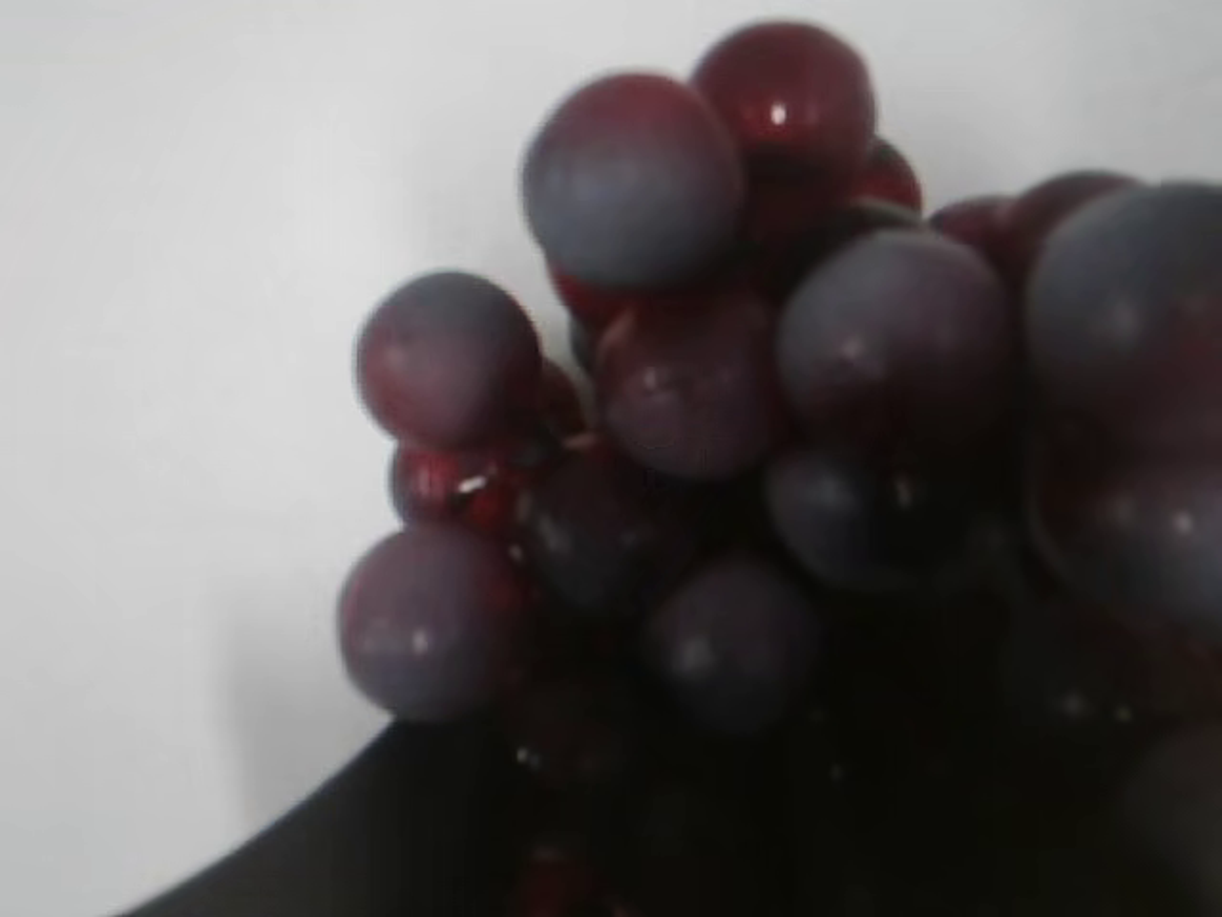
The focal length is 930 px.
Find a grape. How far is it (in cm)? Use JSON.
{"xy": [634, 170], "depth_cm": 7.1}
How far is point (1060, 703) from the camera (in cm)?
7.8
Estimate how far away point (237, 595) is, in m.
0.140
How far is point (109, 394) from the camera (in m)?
0.137
